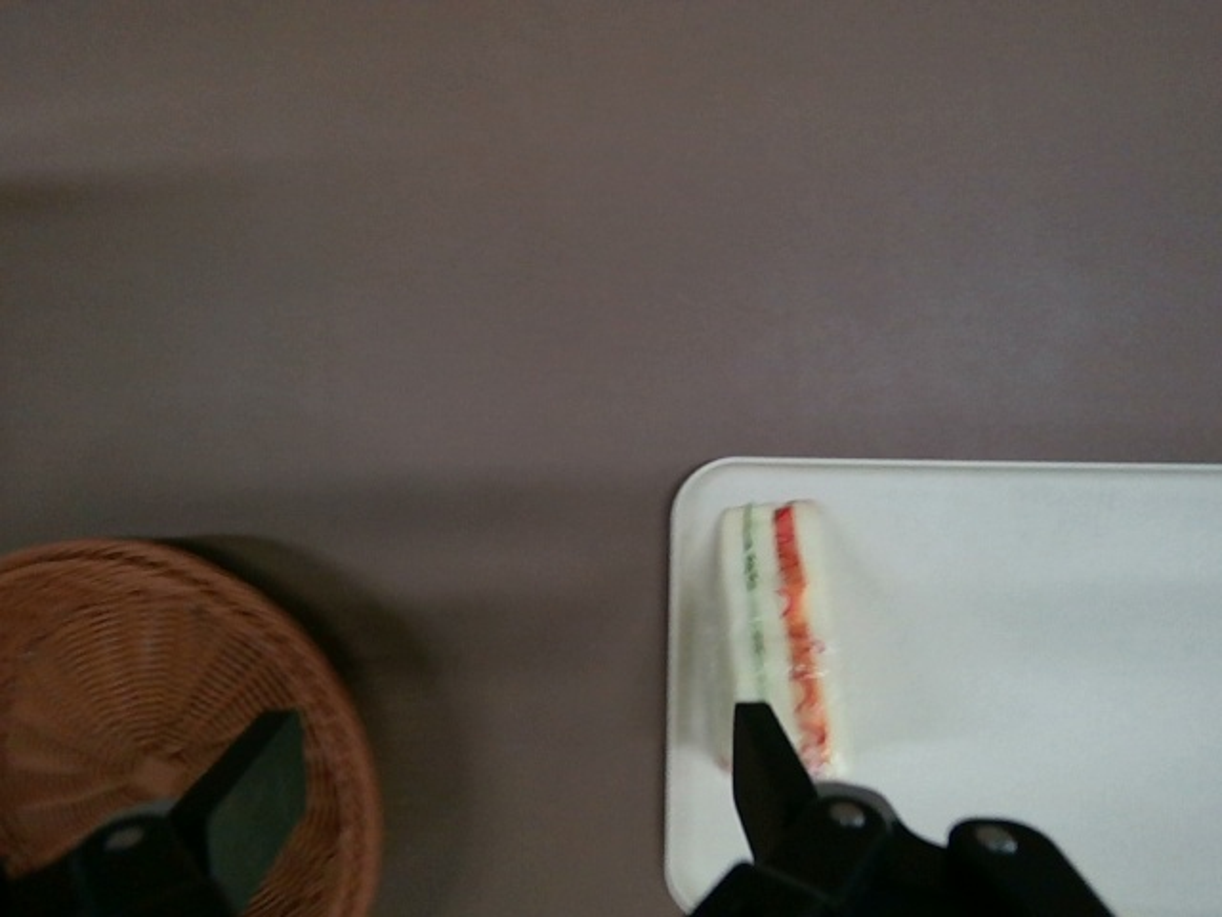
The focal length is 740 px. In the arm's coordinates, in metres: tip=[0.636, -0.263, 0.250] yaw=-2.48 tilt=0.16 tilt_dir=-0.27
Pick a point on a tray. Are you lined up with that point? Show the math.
Tray: pixel (1028, 610)
Where the gripper would land: (635, 543)
Gap right in the image: about 0.211 m
Gap up in the image: about -0.037 m
Image right, in the arm's axes = (cos(yaw), sin(yaw)) = (cos(-2.48), sin(-2.48)) = (-0.789, -0.614)
Image up, in the arm's axes = (-sin(yaw), cos(yaw)) = (0.614, -0.789)
Move = gap right * image right + gap up * image up = 0.211 * (-0.789, -0.614) + (-0.037) * (0.614, -0.789) = (-0.189, -0.100) m
Target = tip + move = (0.636, -0.263) + (-0.189, -0.100) = (0.447, -0.363) m
Distance to move = sqrt((-0.189)^2 + (-0.100)^2) = 0.214 m
Lined up (within 0.02 m)? 0.214 >= 0.02, so no
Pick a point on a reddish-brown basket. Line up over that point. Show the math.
Reddish-brown basket: pixel (142, 658)
Where the gripper would land: (635, 543)
Gap right in the image: about -0.288 m
Gap up in the image: about -0.066 m
Image right, in the arm's axes = (cos(yaw), sin(yaw)) = (cos(-2.48), sin(-2.48)) = (-0.789, -0.614)
Image up, in the arm's axes = (-sin(yaw), cos(yaw)) = (0.614, -0.789)
Move = gap right * image right + gap up * image up = -0.288 * (-0.789, -0.614) + (-0.066) * (0.614, -0.789) = (0.187, 0.229) m
Target = tip + move = (0.636, -0.263) + (0.187, 0.229) = (0.823, -0.034) m
Distance to move = sqrt(0.187^2 + 0.229^2) = 0.296 m
Lined up already (within 0.02 m)? 0.296 >= 0.02, so no
